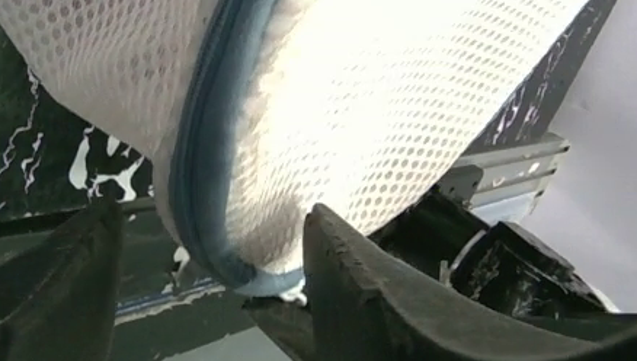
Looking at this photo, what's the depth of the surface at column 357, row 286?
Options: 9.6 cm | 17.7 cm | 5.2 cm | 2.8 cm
9.6 cm
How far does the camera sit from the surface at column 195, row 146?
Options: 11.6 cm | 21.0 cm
11.6 cm
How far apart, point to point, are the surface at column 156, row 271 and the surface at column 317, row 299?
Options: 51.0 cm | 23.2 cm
23.2 cm
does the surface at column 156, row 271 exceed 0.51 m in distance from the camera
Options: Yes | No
No
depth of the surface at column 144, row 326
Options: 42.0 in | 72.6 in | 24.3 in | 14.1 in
14.1 in
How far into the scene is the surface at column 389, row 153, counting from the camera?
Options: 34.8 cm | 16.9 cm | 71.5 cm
16.9 cm
